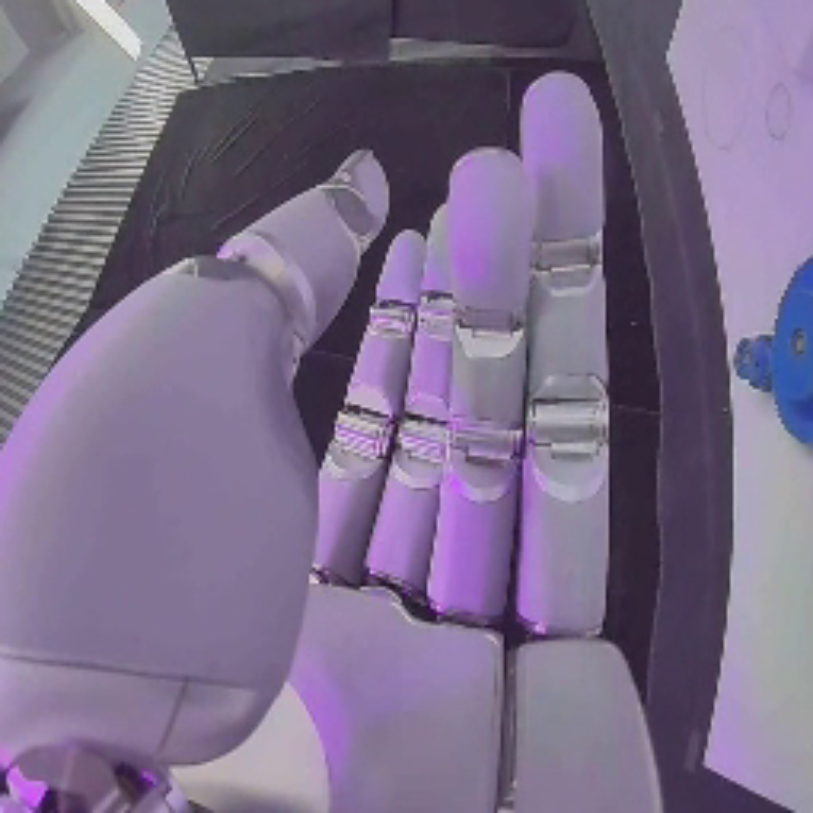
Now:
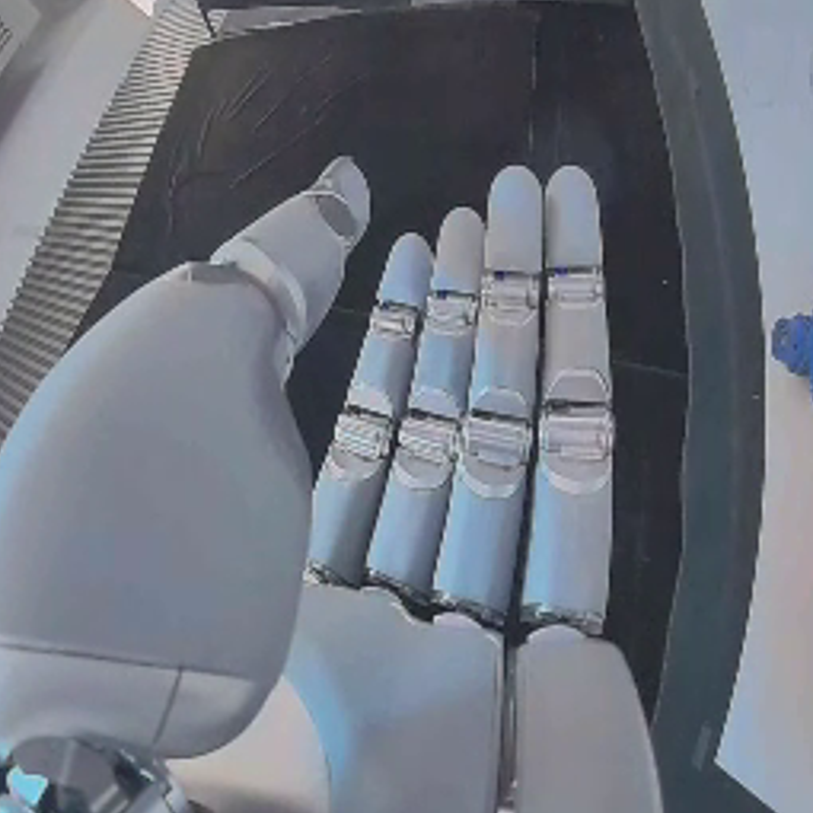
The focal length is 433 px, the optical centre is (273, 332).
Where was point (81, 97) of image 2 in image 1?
[64, 134]
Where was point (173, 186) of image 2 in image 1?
[153, 227]
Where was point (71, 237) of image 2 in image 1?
[49, 272]
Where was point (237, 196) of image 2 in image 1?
[217, 239]
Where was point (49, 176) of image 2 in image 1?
[29, 211]
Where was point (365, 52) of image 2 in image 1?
[344, 103]
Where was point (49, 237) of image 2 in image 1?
[27, 271]
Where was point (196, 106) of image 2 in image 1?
[177, 150]
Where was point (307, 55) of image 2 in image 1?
[288, 105]
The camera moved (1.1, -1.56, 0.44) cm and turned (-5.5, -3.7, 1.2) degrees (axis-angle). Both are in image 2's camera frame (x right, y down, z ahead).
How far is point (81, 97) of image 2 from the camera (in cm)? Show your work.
Same point in image 1: (64, 134)
Lens distortion: too large to triangulate
Depth by eye ≈ 153.4 cm
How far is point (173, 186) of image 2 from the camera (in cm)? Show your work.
Same point in image 1: (153, 227)
Lens distortion: too large to triangulate
Depth by eye ≈ 116.6 cm
